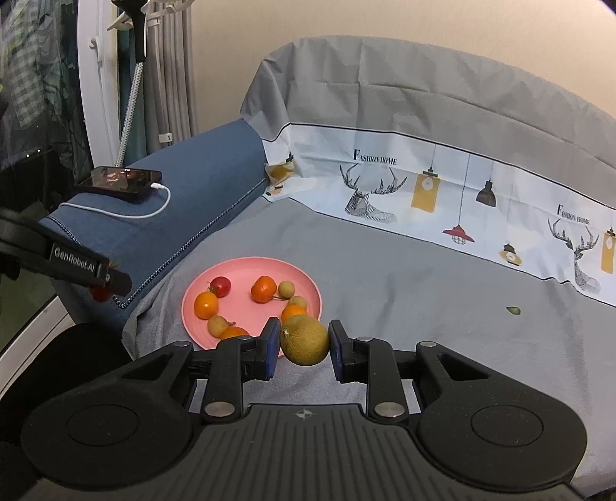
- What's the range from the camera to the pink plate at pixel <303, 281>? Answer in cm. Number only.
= 44.3
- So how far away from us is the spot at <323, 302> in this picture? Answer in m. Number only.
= 0.441
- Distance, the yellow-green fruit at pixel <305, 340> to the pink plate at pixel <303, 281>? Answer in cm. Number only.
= 31.9
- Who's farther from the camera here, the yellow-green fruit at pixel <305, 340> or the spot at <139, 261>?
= spot at <139, 261>
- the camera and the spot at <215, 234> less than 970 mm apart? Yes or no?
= yes
